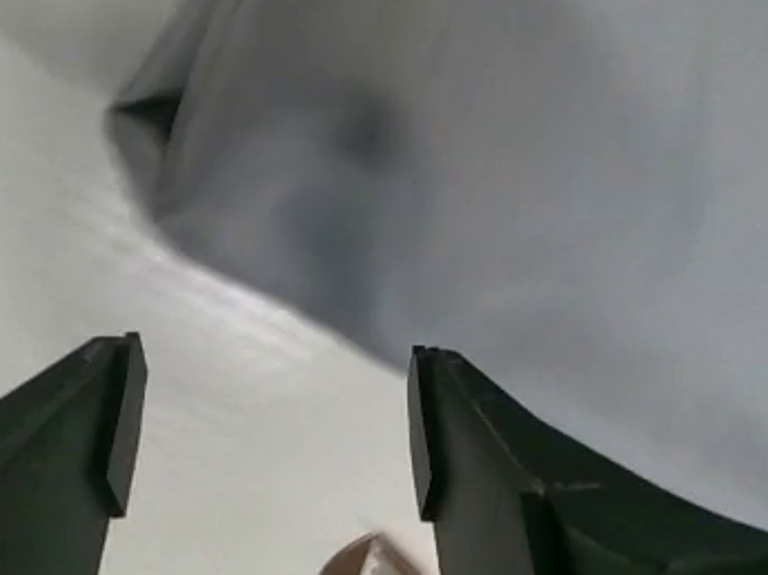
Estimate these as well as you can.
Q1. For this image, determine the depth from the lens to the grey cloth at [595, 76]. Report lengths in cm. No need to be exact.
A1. 19 centimetres.

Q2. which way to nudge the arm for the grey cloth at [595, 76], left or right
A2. Right.

